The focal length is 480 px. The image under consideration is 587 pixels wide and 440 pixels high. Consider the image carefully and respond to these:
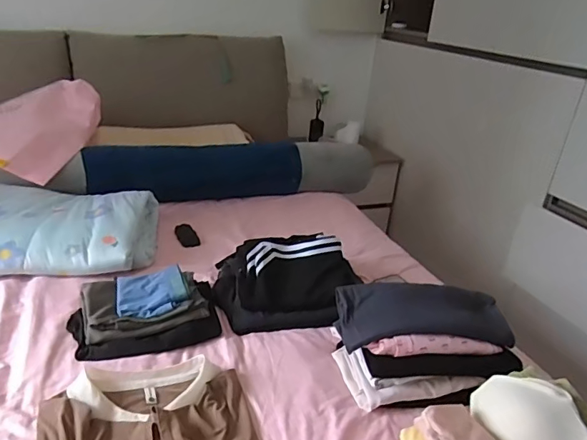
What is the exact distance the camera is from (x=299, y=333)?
0.996m

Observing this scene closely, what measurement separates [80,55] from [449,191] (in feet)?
5.525

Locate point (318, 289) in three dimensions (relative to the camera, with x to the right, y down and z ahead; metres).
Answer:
(0.054, 0.155, 1.047)

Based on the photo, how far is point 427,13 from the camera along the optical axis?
2.247m

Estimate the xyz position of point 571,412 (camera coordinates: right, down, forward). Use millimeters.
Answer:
(422, 294, 713)

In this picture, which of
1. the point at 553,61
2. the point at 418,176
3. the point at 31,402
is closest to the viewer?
the point at 31,402

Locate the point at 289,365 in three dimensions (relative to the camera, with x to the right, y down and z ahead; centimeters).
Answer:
(-0.8, 28.3, 90.7)

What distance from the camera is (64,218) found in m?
1.215

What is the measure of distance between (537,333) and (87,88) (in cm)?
168.0

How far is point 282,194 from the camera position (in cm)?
173.3

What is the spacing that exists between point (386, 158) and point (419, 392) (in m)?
1.700

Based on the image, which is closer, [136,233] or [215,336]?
[215,336]

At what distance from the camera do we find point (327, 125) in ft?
8.087

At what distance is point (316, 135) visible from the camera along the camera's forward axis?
2444 mm

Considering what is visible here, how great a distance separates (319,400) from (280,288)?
0.288 meters

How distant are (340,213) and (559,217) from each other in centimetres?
68.4

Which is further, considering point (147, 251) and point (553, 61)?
point (553, 61)

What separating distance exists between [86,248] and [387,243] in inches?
32.25

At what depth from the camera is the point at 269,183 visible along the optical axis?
1.700m

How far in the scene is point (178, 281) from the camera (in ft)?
3.299

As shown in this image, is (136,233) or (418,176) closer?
(136,233)

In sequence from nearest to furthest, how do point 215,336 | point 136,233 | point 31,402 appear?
1. point 31,402
2. point 215,336
3. point 136,233

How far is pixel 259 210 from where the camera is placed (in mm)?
1604
